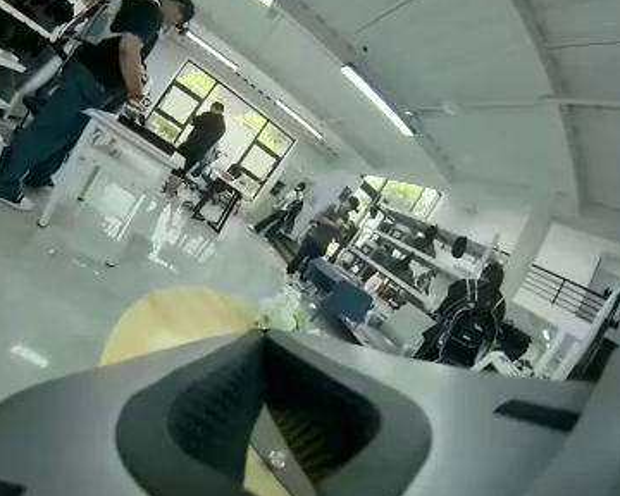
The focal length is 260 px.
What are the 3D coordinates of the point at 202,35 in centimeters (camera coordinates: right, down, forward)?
(-172.7, -362.3, 323.4)

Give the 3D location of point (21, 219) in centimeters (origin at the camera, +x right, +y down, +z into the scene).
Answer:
(-156.5, -8.0, 89.4)

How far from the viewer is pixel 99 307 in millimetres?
1014

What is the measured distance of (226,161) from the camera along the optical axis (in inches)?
173.29

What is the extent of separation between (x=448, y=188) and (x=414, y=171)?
2.188 feet

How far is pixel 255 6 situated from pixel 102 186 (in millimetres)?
2838

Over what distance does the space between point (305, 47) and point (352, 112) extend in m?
1.344

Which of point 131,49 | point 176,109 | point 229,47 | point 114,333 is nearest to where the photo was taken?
point 114,333

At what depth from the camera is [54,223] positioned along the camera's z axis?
44.02 inches

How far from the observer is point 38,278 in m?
0.805

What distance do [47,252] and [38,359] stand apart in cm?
65.9

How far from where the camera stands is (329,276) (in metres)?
3.020

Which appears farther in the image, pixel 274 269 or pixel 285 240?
pixel 285 240

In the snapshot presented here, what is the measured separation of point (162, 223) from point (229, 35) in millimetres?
3313

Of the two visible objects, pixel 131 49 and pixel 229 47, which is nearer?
pixel 131 49

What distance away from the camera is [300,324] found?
19.01 inches

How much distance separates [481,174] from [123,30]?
13.474 feet

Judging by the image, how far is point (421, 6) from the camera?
4.758ft

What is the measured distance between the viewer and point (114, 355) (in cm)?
22.9

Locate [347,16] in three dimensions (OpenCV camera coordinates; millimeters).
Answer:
(469, -2206, 1941)

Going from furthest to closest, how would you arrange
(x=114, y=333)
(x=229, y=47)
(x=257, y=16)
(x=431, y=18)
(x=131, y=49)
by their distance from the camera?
(x=229, y=47) > (x=257, y=16) > (x=431, y=18) > (x=131, y=49) > (x=114, y=333)

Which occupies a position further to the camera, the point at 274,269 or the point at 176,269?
the point at 274,269

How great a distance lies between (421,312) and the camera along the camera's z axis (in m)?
2.610
